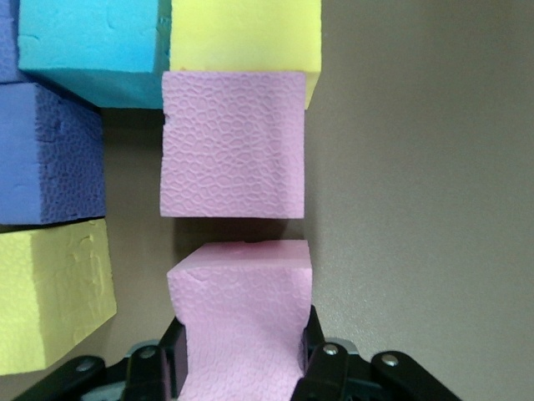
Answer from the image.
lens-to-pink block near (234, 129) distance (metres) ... 0.13
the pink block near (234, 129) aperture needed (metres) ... 0.06
